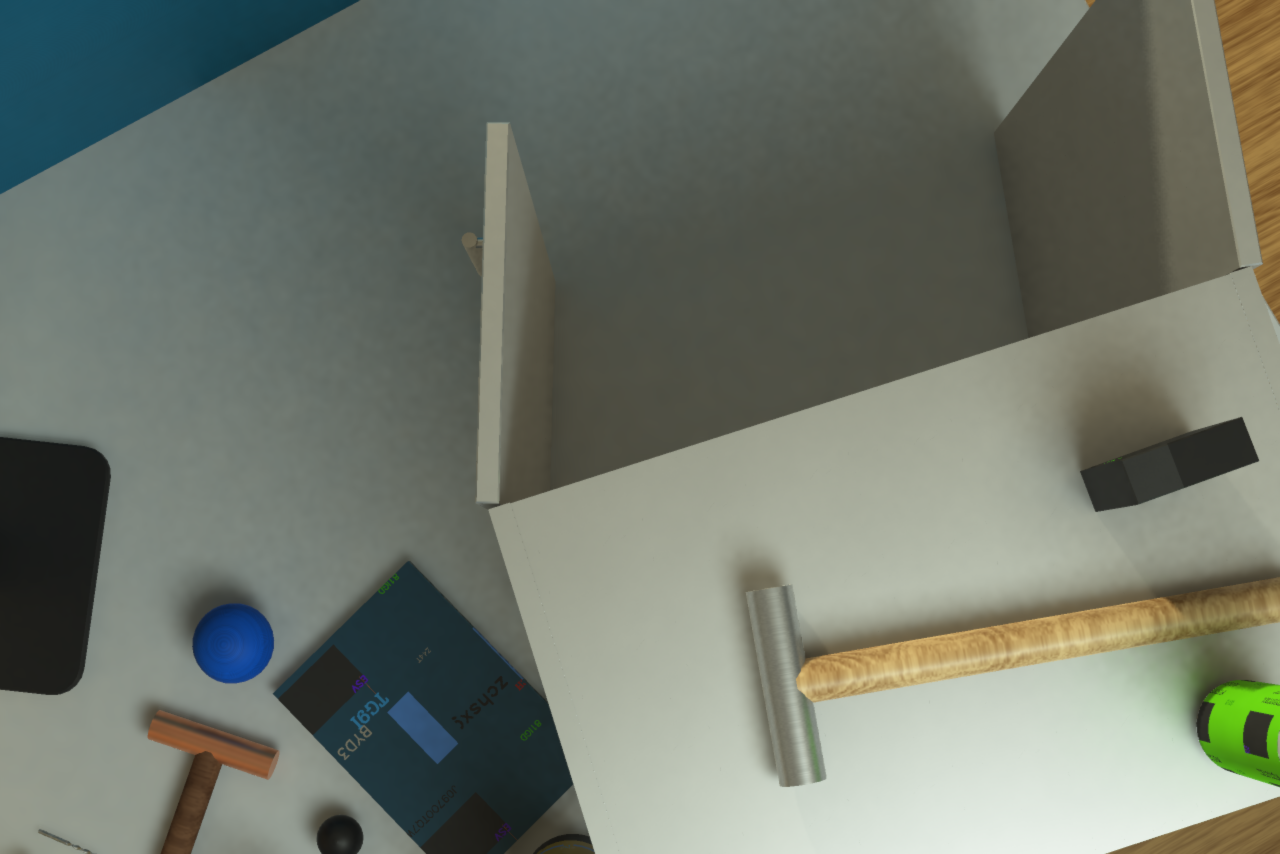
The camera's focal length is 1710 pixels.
Where along the depth axis is the box @ 1170,465, counting from the camera? I need it in metres. Answer in JSON. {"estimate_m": 0.90}
Where along the depth axis is the ball @ 340,835, counting from the camera? I need it in metres. Answer in JSON. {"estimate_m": 1.45}
Where along the depth axis is the hammer @ 964,654, counting from the camera? I need it in metres. Answer in JSON. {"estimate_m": 0.96}
Where along the depth axis is the book @ 431,721, counting from the camera? I need it in metres. Answer in JSON. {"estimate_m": 1.49}
Where along the depth axis is the point at 1050,321, counting from the camera? I need it in metres. Answer in JSON. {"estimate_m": 1.44}
Where along the depth axis is the point at 99,546, counting from the camera? I need it in metres. Answer in JSON. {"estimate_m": 1.51}
